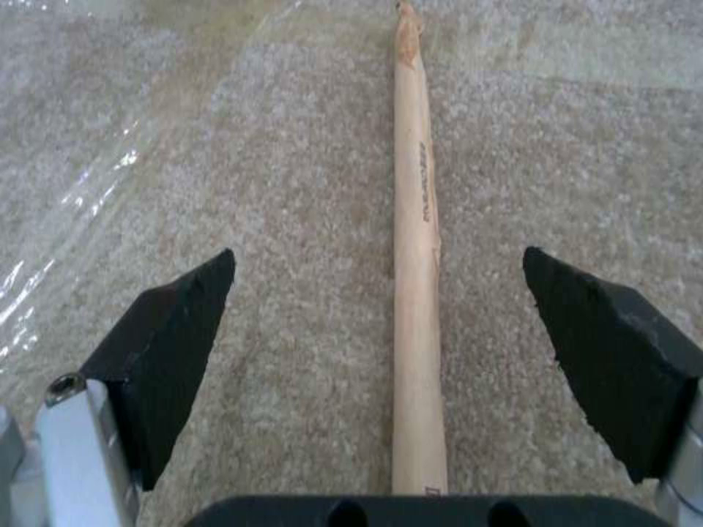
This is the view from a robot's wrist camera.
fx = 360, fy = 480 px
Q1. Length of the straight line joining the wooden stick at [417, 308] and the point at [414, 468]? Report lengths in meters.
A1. Around 0.043 meters.

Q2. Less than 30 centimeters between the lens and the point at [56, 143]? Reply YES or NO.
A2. YES.

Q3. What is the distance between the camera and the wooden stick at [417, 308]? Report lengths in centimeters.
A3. Around 13.4 centimeters.

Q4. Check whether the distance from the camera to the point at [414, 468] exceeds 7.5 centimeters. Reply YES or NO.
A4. YES.

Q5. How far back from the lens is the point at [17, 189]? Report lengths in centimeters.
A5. Around 19.6 centimeters.

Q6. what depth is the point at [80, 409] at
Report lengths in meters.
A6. Around 0.065 meters.

